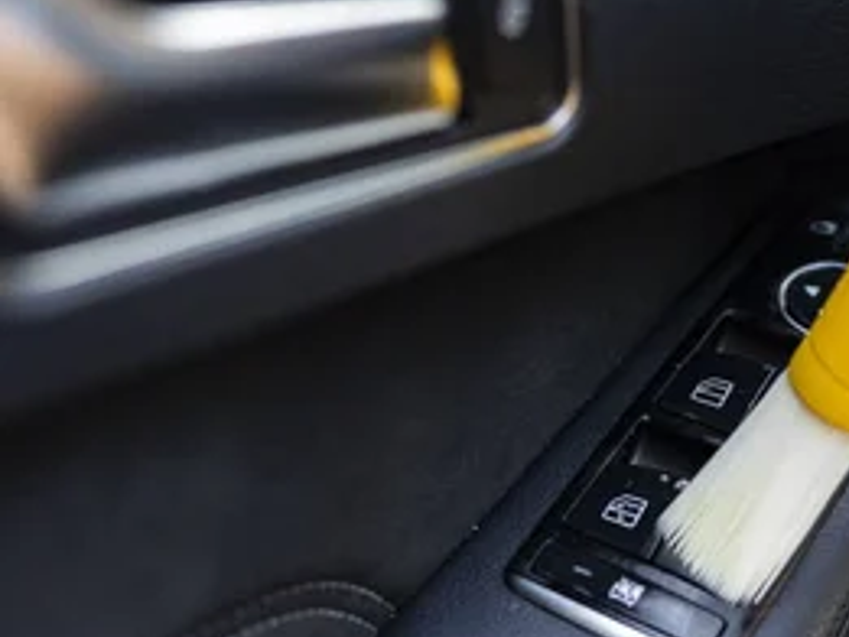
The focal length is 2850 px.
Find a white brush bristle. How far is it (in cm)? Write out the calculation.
Pixel: (759, 495)
Endpoints: (697, 580), (818, 417)
Size in the image = √((818 − 697)² + (580 − 417)²) = 203 px
Physical size ≈ 5.2 cm
Distance from the camera = focal length × physical size ÷ size in the image = 2850 × 5.2 ÷ 203 = 73.0 cm
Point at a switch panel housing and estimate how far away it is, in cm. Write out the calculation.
Pixel: (671, 450)
Endpoints: (593, 632), (840, 203)
Size in the image = √((840 − 593)² + (632 − 203)²) = 495 px
Physical size ≈ 13.3 cm
Distance from the camera = focal length × physical size ÷ size in the image = 2850 × 13.3 ÷ 495 = 76.6 cm
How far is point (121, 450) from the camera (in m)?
0.671
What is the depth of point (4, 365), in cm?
60.3
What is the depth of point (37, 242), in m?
0.600
